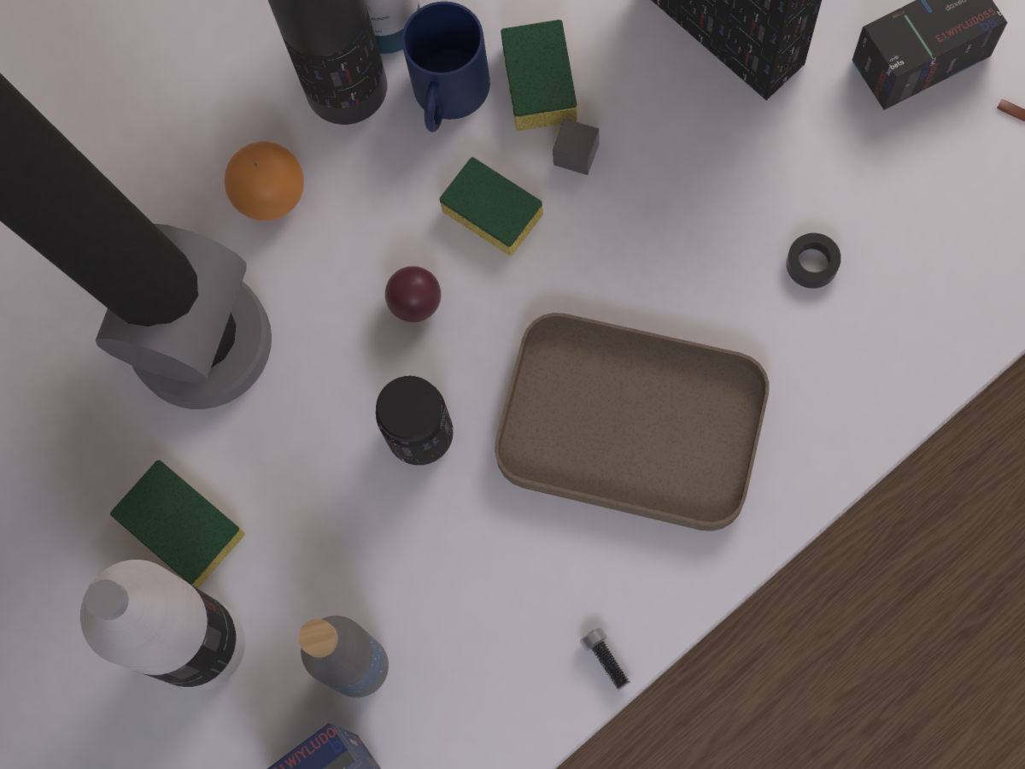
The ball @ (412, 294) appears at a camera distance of 157 cm.
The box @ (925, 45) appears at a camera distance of 159 cm.
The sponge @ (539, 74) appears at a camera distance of 164 cm.
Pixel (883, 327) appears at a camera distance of 159 cm.
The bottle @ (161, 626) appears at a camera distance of 129 cm.
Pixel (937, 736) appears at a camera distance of 226 cm.
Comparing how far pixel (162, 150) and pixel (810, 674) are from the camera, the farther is pixel (810, 674).
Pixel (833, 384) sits 158 cm from the camera.
